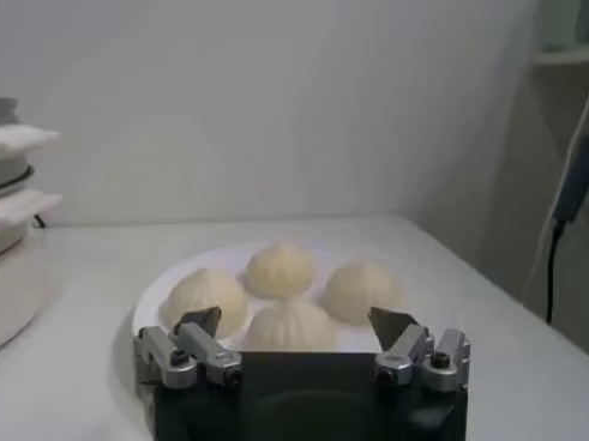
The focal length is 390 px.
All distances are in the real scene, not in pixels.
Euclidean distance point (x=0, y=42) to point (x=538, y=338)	81.6 centimeters.
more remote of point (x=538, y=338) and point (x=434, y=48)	Point (x=434, y=48).
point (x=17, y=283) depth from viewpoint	37.3 centimeters.
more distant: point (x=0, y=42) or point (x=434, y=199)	Point (x=434, y=199).
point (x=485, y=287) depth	55.8 centimeters.
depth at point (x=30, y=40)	56.1 centimeters.
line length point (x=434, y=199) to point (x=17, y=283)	64.1 centimeters.
